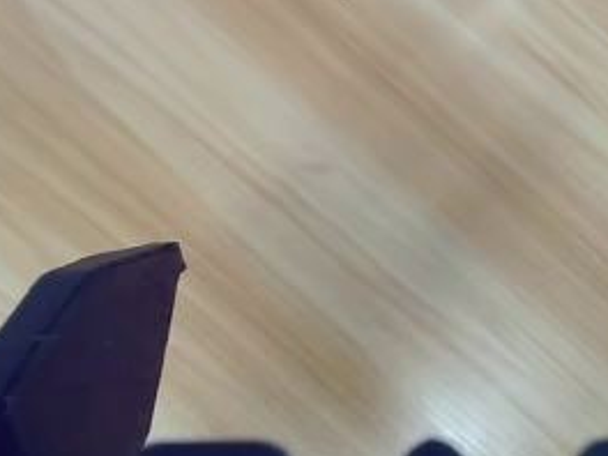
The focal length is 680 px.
How far from the camera would you say the point at 542,132 is (mm)? -> 347mm.
Tell me how far into the scene the point at 480,213 sits, measured from the camera. [mm] -> 343mm.
What's the depth to the point at 602,180 (mm)? -> 339mm.
In this picture, how far from the camera is the point at 450,275 (mm)? -> 340mm.
From the camera, how far is the point at 521,231 (mm)? -> 339mm.
